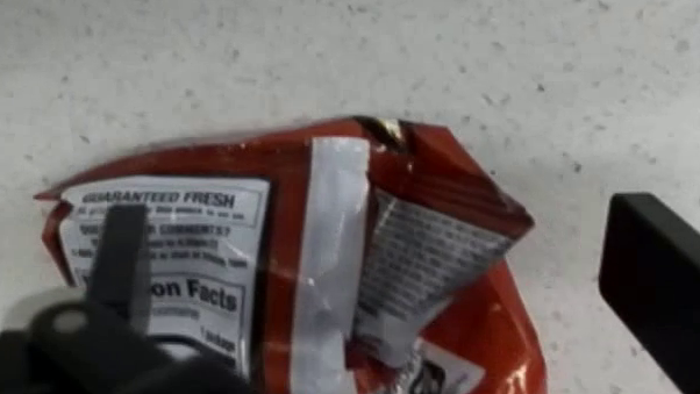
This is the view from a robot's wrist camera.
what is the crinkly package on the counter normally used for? holding a packaged snack
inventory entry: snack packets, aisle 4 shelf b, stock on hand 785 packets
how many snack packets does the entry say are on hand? 785 packets
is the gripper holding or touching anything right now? its jaws are open and it doesn't seem to be gripping anything, though one finger is over the red package.
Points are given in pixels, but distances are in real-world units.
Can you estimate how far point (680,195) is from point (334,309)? 93 mm
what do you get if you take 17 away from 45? 28
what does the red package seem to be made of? thin plastic film
